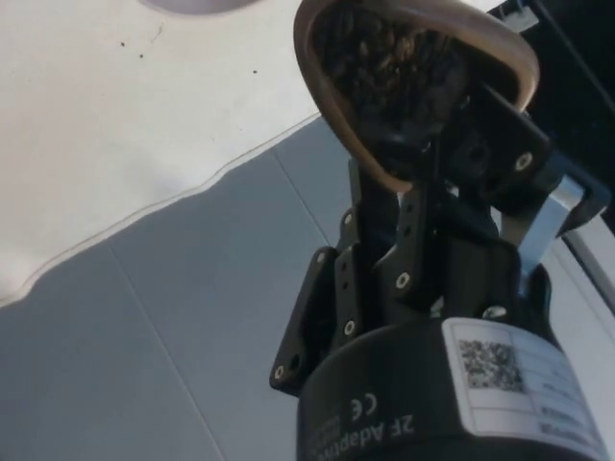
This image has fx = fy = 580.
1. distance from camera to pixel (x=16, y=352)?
~116.8 cm
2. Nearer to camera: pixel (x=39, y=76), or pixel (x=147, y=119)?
Pixel (x=39, y=76)
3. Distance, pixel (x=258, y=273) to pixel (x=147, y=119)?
~74.4 cm
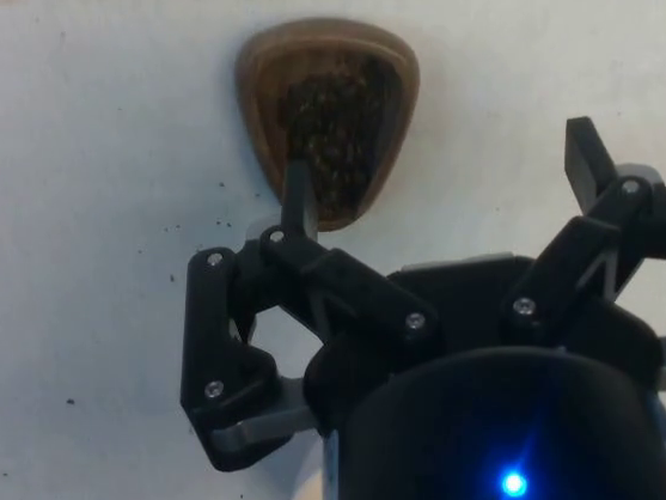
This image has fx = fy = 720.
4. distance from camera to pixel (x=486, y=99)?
~32.7 cm
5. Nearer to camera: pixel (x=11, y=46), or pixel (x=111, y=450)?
Pixel (x=11, y=46)
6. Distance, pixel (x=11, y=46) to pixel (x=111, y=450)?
~23.5 cm
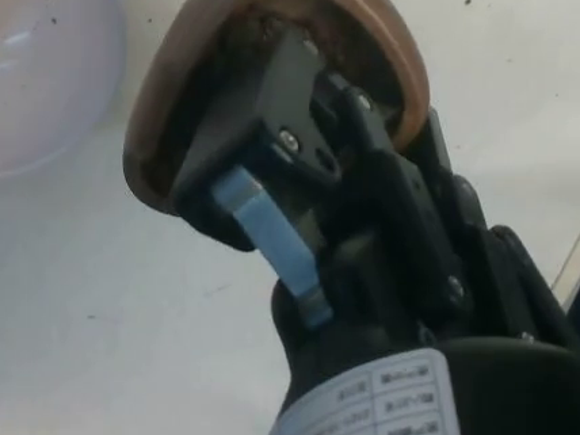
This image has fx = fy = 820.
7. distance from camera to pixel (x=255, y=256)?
~48.4 cm
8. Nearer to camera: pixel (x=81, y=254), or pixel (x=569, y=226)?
Pixel (x=81, y=254)
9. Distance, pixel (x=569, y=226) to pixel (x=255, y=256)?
~21.9 cm
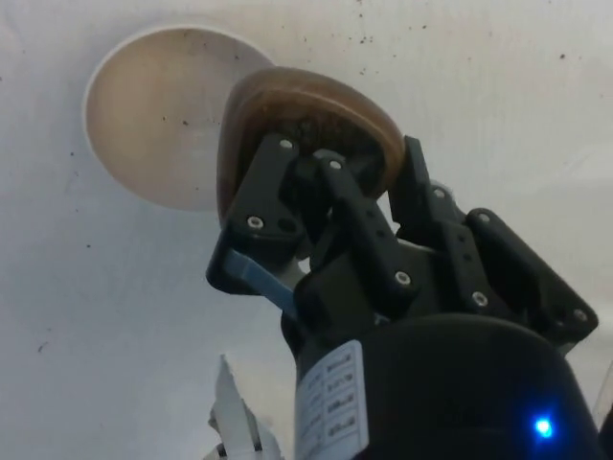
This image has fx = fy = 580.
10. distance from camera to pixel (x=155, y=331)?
~50.7 cm
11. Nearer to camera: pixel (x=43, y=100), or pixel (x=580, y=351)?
Pixel (x=43, y=100)
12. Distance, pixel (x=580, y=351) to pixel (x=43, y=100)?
~54.6 cm
